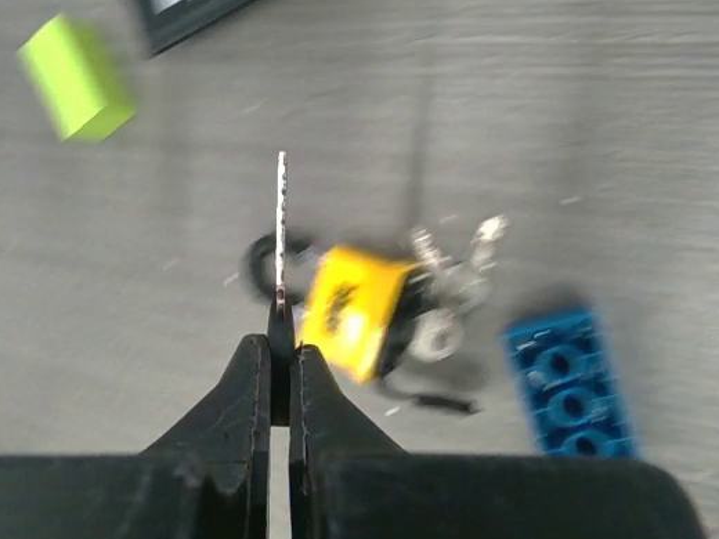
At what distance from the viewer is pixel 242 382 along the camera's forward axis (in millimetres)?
110

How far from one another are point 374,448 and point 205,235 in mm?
216

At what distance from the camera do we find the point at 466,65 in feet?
0.771

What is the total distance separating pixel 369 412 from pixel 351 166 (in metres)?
0.108

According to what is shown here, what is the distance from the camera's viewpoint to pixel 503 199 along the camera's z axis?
0.779 ft

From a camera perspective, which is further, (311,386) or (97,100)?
(97,100)

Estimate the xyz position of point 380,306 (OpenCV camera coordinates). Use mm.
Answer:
(7, 14, 226)

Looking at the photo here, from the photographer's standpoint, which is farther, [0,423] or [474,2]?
[0,423]

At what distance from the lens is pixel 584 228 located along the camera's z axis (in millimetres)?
230

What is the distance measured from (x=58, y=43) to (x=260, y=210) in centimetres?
12.0

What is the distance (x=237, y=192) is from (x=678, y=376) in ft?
0.629

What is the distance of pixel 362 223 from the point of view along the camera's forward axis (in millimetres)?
255

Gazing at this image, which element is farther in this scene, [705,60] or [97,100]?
[97,100]

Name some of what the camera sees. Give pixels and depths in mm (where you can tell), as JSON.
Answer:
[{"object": "small yellow padlock", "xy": [354, 308], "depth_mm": 231}, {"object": "key", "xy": [281, 221]}, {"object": "blue brick", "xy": [564, 383], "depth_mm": 221}]

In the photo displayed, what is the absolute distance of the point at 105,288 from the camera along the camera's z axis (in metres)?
0.302

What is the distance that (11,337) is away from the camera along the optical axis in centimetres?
32.7

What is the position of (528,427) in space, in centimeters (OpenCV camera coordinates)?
(6.7, 6.4, 24.6)

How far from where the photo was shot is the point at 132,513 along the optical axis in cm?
3.1
